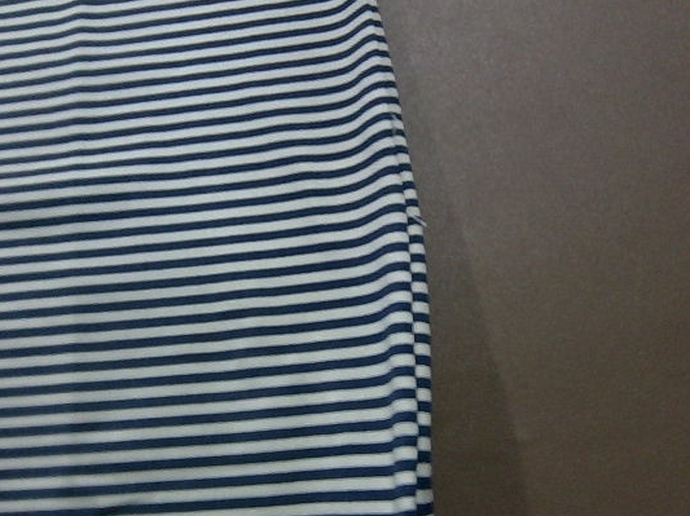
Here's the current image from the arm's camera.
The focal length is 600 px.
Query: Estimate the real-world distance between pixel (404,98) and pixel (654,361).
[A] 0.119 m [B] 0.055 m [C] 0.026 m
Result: [A]
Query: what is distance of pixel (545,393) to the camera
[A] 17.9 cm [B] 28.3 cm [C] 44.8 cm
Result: [A]
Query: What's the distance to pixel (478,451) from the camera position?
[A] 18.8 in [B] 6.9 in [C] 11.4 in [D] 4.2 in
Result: [B]
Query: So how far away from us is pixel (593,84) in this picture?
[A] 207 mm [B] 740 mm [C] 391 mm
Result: [A]
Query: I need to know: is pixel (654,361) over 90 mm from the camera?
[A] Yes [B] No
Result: [A]
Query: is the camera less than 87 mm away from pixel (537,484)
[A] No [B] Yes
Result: [A]
